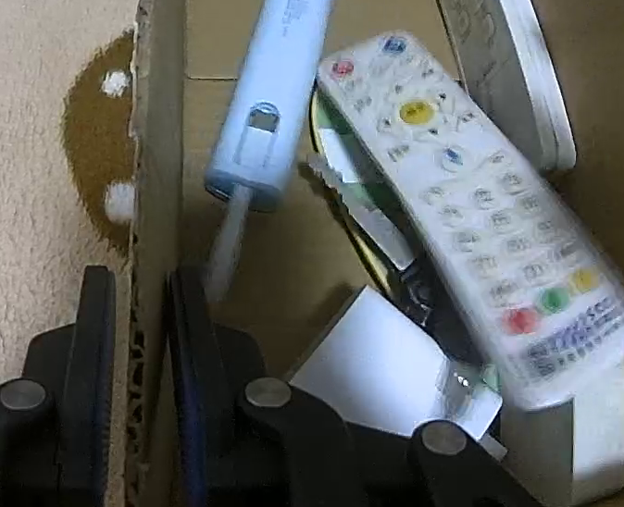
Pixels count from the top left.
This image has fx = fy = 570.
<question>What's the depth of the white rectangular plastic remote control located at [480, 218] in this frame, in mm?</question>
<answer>Around 165 millimetres.</answer>
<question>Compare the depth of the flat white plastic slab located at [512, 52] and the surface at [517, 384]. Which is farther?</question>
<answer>The flat white plastic slab located at [512, 52] is more distant.</answer>
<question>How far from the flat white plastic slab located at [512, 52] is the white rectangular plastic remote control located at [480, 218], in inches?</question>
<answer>Roughly 2.8 inches.</answer>
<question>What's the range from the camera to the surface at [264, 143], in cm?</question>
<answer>18.6 centimetres from the camera.</answer>
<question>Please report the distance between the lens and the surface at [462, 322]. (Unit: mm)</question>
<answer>Roughly 174 millimetres from the viewpoint.</answer>
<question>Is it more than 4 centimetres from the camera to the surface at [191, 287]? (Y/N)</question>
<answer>Y.</answer>
